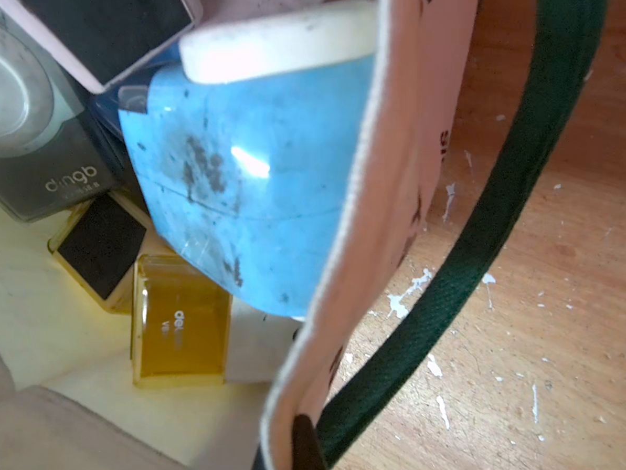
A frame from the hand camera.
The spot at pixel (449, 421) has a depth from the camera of 23 cm.
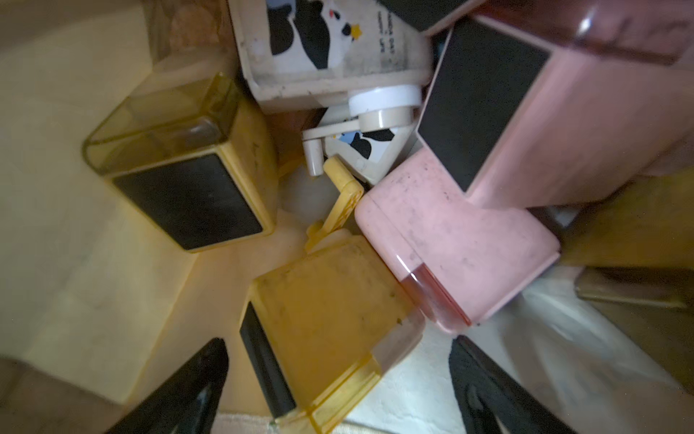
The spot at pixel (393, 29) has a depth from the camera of 9 cm.
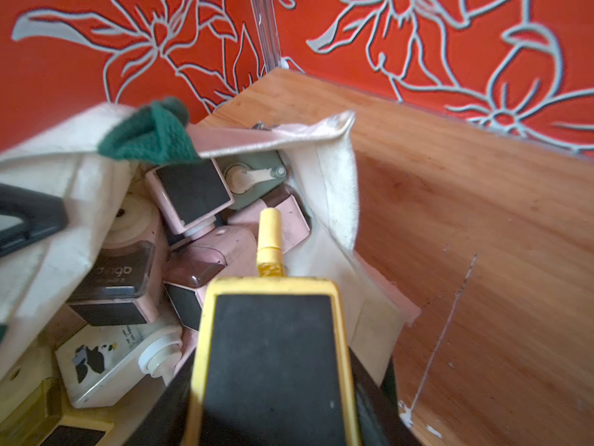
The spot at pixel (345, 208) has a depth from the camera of 16 cm.
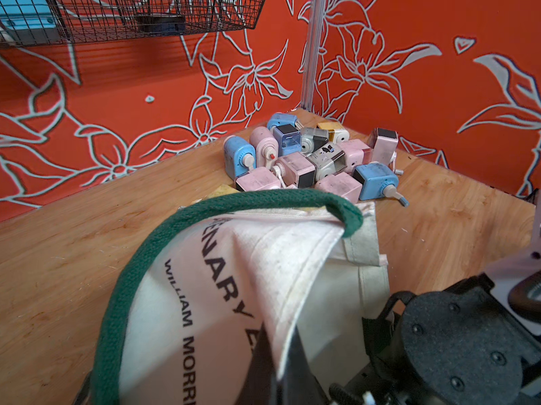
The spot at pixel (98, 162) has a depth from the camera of 51 cm.
